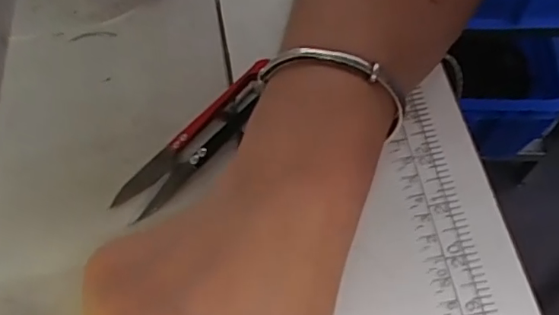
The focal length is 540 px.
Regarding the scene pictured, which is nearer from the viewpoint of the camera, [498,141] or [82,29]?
[82,29]

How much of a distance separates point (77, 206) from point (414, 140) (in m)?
0.17

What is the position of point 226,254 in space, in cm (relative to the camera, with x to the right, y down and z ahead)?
(-1.8, 3.2, 17.9)

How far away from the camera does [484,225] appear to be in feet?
0.82

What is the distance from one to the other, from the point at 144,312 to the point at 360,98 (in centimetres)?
11.0

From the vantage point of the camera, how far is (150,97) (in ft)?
0.94

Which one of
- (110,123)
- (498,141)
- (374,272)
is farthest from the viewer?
(498,141)

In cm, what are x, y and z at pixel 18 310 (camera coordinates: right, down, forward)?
(-11.6, 6.8, 23.8)

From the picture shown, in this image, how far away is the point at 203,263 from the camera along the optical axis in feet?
0.58

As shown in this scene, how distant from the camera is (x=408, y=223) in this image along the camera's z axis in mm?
252

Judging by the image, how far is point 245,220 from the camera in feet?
0.61

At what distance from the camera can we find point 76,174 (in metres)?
0.26

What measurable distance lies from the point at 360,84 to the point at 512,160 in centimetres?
81.6

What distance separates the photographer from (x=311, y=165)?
19.3 centimetres

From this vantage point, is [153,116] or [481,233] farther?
[153,116]

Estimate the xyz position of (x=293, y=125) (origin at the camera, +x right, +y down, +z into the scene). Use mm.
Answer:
(5, -12, 203)

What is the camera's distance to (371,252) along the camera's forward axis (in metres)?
0.25

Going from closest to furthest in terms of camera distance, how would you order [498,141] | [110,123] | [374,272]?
[374,272]
[110,123]
[498,141]

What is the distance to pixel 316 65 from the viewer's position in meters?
0.21

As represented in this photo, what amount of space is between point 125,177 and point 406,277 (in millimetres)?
141

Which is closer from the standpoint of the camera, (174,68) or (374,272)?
(374,272)

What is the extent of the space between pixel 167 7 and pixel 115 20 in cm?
3.2

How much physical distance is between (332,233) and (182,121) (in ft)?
0.40
